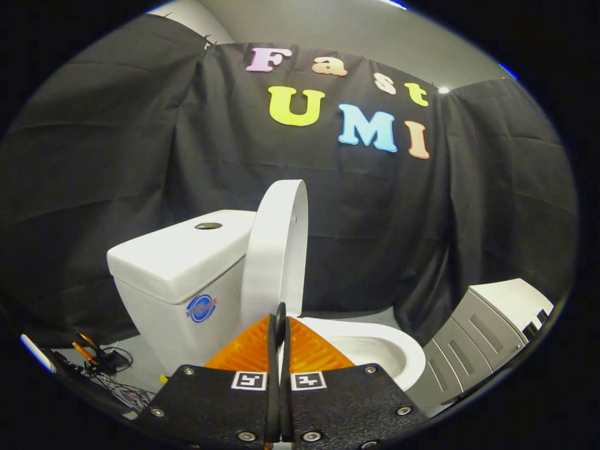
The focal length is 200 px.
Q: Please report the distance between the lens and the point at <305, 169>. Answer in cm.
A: about 101.3 cm
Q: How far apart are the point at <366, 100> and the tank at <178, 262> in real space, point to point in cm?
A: about 133.2 cm
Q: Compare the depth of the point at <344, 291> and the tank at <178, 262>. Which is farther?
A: the point at <344, 291>
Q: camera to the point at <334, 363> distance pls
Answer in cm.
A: about 8.1 cm
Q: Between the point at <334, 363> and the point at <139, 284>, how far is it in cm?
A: about 23.9 cm
